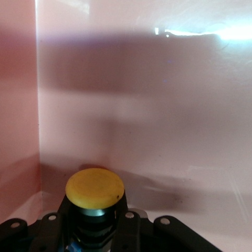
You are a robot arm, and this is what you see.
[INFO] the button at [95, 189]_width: 3.9cm.
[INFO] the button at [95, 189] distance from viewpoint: 13.2cm.
